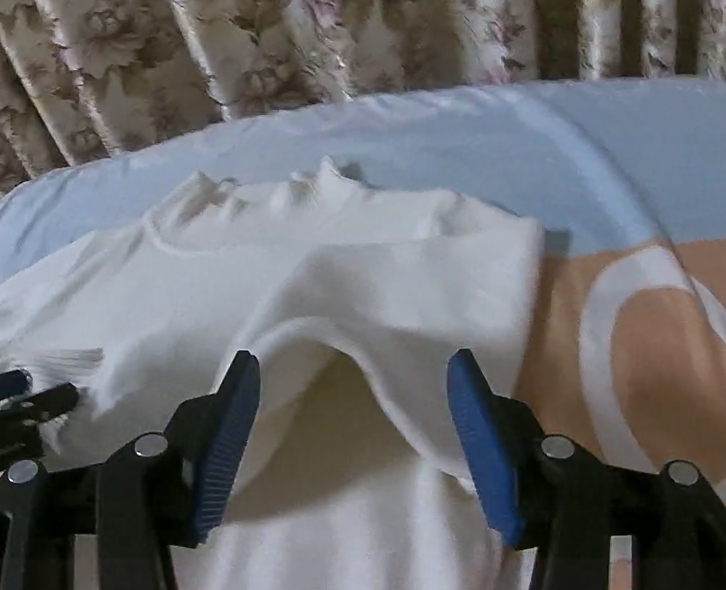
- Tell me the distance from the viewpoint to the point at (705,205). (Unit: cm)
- 22.9 centimeters
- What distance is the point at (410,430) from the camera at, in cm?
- 15.8 centimeters
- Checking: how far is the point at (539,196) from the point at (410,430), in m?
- 0.190 meters
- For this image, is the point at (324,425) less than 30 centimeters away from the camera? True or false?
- True
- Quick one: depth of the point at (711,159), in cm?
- 25.4 centimeters
